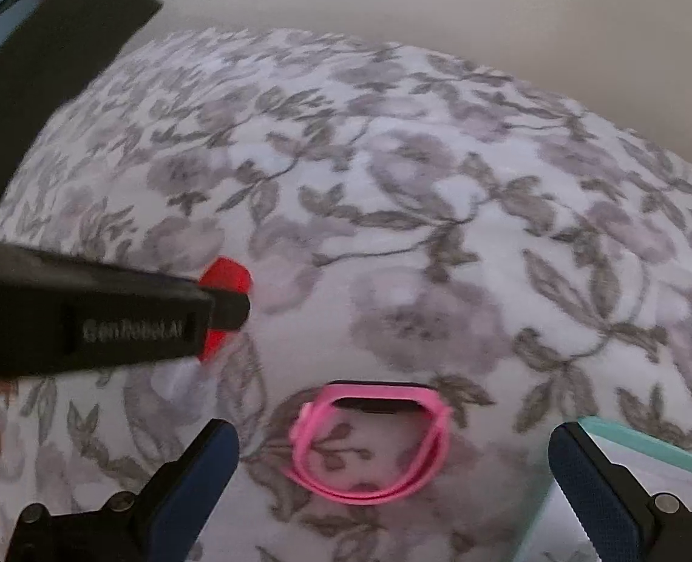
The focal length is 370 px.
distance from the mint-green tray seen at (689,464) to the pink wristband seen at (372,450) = 14.0 cm
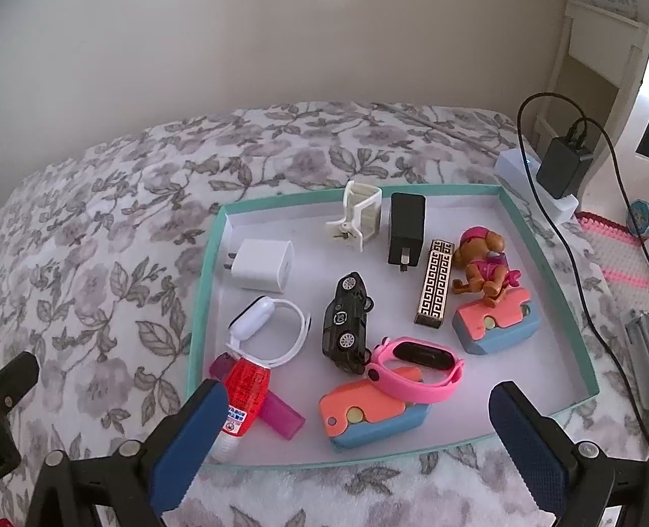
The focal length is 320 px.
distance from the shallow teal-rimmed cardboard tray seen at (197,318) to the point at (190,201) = 18.3 cm
